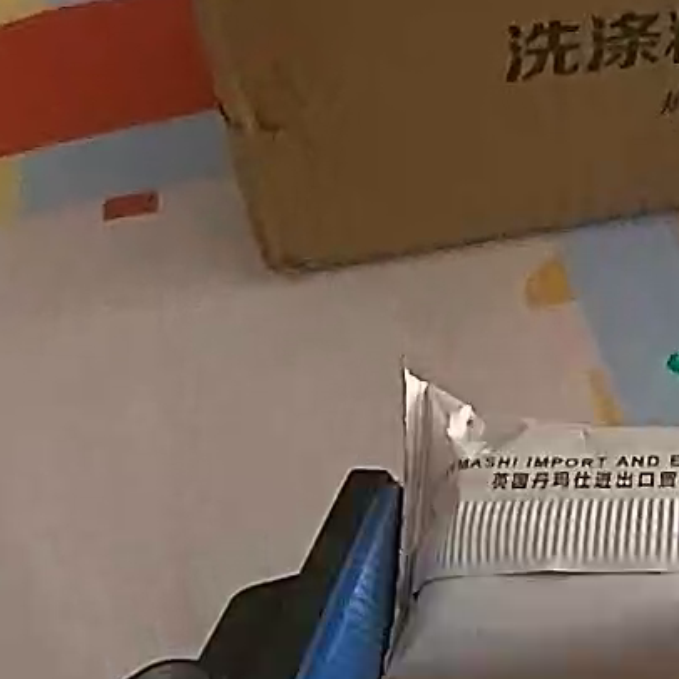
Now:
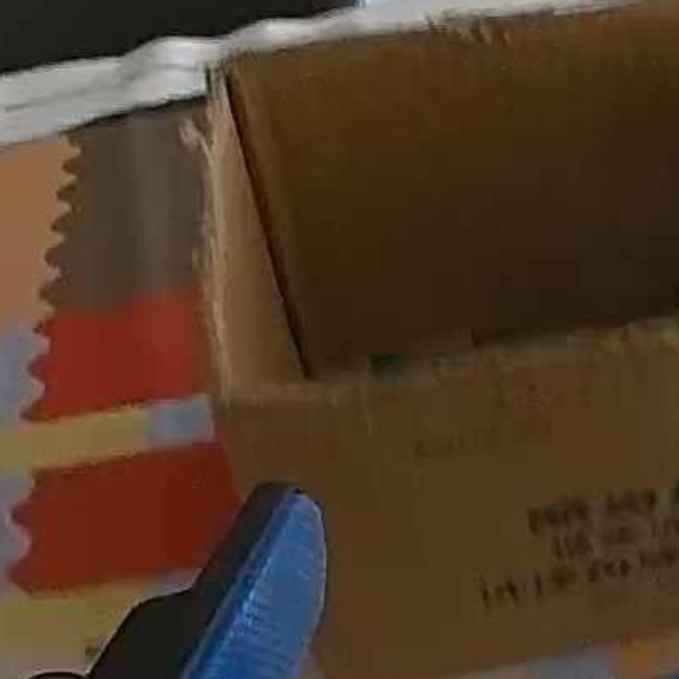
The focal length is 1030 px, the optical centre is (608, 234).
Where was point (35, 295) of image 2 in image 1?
out of view
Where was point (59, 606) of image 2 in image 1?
out of view
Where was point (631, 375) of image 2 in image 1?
out of view
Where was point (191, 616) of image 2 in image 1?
on the gripper
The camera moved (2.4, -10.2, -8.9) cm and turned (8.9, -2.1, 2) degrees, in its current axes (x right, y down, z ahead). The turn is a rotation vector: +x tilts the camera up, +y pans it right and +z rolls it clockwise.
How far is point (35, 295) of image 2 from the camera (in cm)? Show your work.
Same point in image 1: out of view, so can't triangulate
Estimated depth ≈ 44.0 cm
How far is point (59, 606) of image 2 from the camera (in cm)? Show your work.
Same point in image 1: out of view, so can't triangulate
Estimated depth ≈ 31.5 cm
